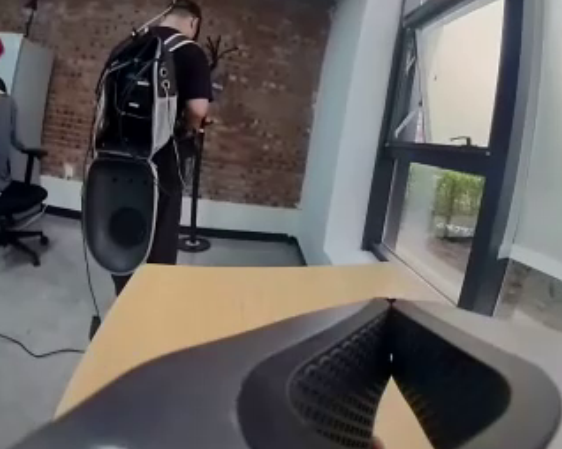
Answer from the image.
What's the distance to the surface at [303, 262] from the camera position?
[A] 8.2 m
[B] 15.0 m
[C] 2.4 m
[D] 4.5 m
[C] 2.4 m
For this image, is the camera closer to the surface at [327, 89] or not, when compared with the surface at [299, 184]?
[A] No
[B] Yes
[B] Yes
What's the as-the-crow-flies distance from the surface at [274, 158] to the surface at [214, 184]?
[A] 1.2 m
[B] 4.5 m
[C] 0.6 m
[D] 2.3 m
[C] 0.6 m
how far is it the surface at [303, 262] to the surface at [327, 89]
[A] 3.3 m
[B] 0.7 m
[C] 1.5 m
[C] 1.5 m
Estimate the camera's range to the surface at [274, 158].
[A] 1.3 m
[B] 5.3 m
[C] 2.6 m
[C] 2.6 m
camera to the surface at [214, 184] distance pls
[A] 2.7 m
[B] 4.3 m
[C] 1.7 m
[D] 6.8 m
[A] 2.7 m
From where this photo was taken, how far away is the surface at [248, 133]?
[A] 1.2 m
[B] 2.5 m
[B] 2.5 m
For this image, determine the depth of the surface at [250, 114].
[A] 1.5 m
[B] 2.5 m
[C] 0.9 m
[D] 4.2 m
[B] 2.5 m
